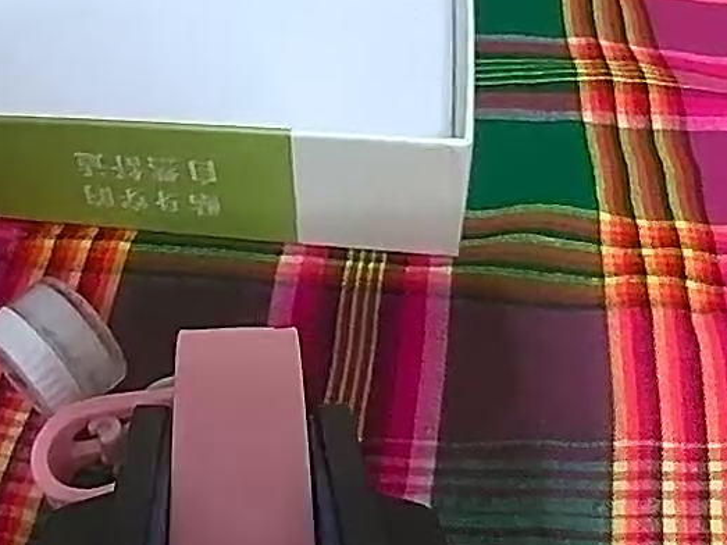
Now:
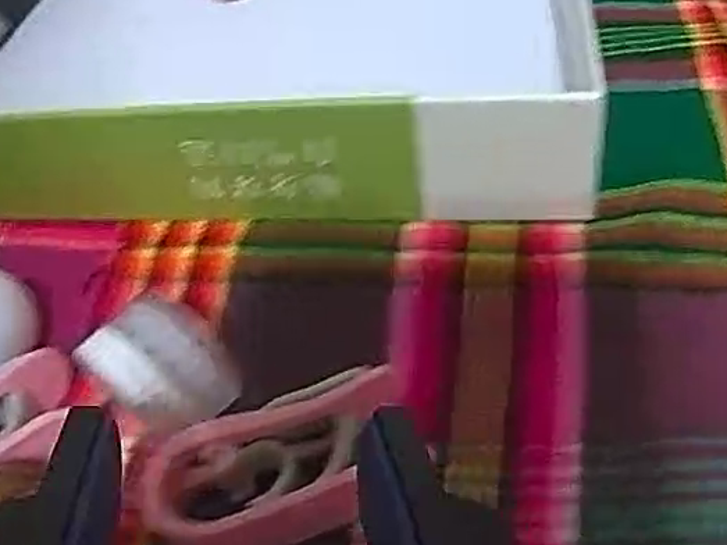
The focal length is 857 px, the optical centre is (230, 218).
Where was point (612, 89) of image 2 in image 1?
[488, 127]
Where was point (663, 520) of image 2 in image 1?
[509, 513]
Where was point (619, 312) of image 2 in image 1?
[482, 322]
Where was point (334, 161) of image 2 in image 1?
[215, 182]
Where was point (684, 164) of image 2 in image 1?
[558, 190]
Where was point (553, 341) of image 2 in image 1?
[418, 345]
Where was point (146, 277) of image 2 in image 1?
[45, 265]
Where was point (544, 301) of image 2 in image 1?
[413, 307]
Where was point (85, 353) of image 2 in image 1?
out of view
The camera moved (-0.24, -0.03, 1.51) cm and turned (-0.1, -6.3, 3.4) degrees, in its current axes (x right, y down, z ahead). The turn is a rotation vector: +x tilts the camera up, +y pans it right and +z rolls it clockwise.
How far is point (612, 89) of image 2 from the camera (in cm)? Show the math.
Same point in image 1: (488, 127)
Lens distortion: too large to triangulate
Depth ≈ 20.1 cm
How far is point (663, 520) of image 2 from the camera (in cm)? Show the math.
Same point in image 1: (509, 513)
Lens distortion: too large to triangulate
Depth ≈ 12.7 cm
